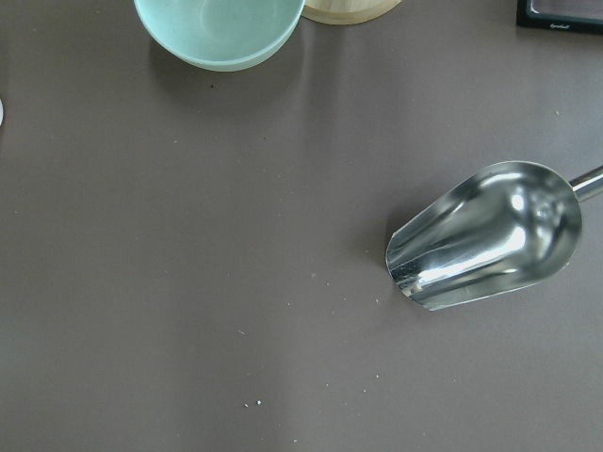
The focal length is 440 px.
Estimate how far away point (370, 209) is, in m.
0.37
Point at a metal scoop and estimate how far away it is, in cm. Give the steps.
Location: (505, 230)
Endpoints: (482, 169), (513, 289)
Size in the image = sqrt((513 - 482)**2 + (289 - 169)**2) = 124 px
Real size ~ 9.6 cm
Distance from the camera = focal length * real size / size in the image = 440 * 9.6 / 124 = 34.1 cm
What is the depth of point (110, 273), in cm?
37.6
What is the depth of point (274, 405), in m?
0.37
